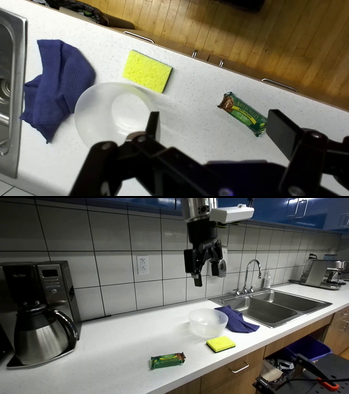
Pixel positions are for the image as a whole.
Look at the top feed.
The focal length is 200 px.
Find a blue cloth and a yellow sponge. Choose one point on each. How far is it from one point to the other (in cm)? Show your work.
Blue cloth: at (58, 84), depth ≈ 51.2 cm
Yellow sponge: at (147, 72), depth ≈ 49.0 cm
Difference in the image plane ≈ 23.2 cm
Depth difference = 51.2 - 49.0 = 2.2 cm
Distance = √(difference in the image plane² + depth difference²) = √(23.2² + 2.2²) = 23.3 cm
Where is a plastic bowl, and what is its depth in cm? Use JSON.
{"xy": [94, 117], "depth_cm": 52.6}
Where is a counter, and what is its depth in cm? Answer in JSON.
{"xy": [185, 122], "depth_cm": 52.3}
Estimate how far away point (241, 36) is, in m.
1.219
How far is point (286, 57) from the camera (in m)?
1.189
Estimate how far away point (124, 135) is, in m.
0.554
